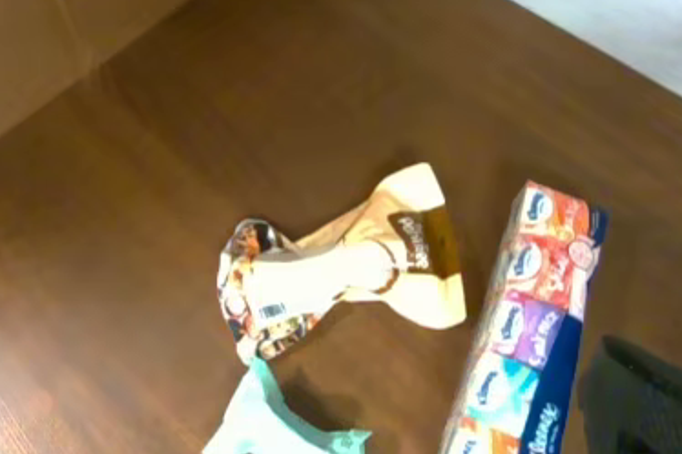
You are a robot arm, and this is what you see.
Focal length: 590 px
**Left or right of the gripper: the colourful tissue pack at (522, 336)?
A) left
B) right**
B)

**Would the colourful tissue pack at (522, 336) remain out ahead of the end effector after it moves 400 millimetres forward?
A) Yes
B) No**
B)

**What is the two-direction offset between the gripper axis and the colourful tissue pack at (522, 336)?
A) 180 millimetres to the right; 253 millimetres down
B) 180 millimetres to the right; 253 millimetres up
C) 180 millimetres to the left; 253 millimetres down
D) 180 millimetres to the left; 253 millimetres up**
A)

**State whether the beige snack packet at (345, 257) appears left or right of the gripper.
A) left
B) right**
B)

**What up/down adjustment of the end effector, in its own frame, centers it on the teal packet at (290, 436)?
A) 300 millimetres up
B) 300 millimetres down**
B)

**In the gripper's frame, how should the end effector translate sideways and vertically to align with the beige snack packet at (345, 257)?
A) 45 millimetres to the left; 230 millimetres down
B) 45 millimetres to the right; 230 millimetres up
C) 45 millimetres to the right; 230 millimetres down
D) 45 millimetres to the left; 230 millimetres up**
C)

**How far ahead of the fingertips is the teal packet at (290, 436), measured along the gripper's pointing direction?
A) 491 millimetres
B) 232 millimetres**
B)

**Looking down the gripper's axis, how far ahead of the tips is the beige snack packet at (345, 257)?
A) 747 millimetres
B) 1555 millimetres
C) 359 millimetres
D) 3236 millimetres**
C)

